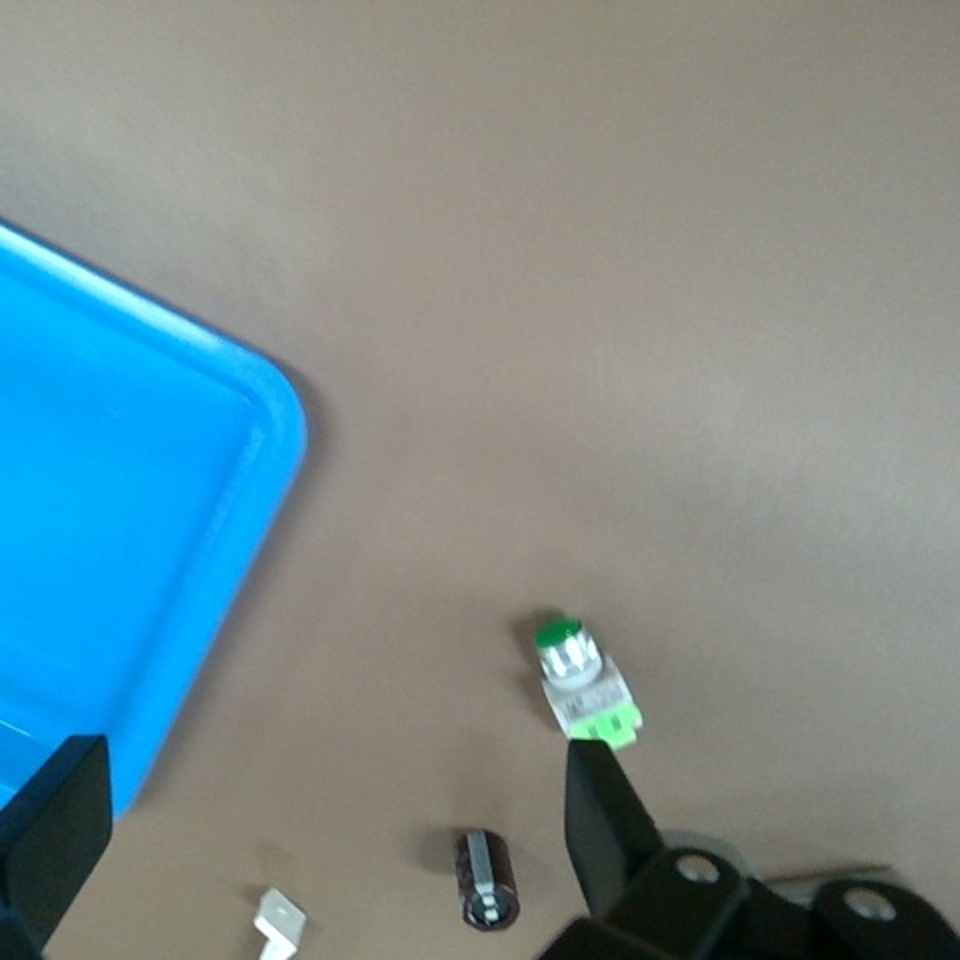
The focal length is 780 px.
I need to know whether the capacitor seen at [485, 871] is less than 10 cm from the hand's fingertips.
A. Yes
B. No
B. No

